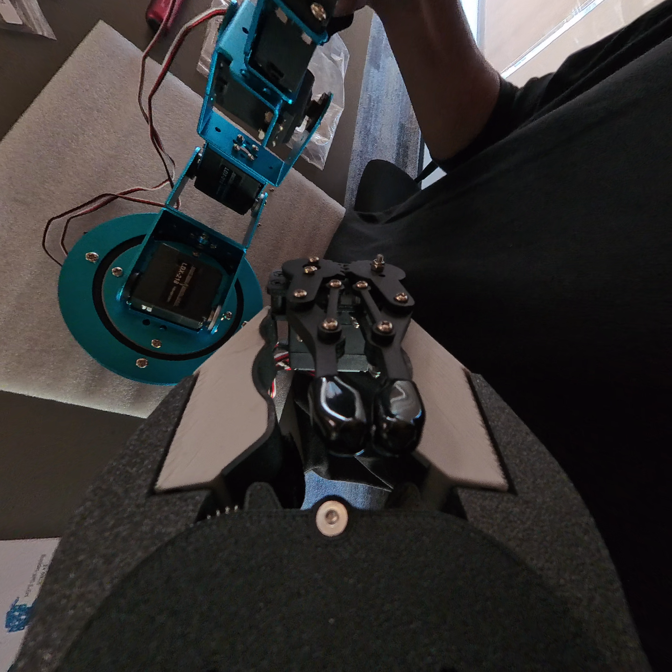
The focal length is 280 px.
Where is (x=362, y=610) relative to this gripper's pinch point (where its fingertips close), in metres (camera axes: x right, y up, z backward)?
(0.004, -0.055, 0.111)

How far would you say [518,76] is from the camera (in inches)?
69.63

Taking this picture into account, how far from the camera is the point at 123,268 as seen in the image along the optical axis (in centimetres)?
18.7

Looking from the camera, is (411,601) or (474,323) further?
(474,323)

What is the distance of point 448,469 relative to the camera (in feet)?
0.21

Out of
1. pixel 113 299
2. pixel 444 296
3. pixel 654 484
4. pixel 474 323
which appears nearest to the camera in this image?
pixel 654 484

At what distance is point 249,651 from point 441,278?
0.24 meters

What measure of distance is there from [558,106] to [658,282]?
18.9 cm

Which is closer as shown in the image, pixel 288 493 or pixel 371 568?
pixel 371 568

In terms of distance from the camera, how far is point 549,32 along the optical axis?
1657 millimetres

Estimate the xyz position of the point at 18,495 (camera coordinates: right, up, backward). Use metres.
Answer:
(-0.222, -0.111, -0.197)

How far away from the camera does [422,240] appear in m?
0.27

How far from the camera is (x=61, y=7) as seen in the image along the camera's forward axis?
0.773 feet

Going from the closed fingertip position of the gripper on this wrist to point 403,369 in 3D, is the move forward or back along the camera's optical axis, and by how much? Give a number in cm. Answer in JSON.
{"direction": "back", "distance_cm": 7.2}

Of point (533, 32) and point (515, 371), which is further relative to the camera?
point (533, 32)

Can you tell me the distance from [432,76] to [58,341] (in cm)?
40.6

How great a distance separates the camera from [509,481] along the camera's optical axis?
0.06 metres

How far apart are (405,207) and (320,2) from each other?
0.23 metres

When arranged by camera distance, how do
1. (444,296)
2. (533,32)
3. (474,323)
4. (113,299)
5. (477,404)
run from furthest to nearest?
1. (533,32)
2. (444,296)
3. (474,323)
4. (113,299)
5. (477,404)

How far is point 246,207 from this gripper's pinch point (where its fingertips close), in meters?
0.14

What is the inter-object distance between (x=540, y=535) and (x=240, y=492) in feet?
0.20

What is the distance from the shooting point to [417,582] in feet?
0.14

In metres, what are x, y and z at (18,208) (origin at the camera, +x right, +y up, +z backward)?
(-0.236, 0.095, -0.210)

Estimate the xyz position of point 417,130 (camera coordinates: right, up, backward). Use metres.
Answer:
(0.664, 1.667, -2.290)

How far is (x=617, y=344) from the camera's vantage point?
15.2 cm

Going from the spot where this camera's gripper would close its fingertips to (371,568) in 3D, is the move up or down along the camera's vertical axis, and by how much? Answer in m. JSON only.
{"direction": "down", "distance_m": 0.052}

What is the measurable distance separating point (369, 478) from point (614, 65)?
16.28 inches
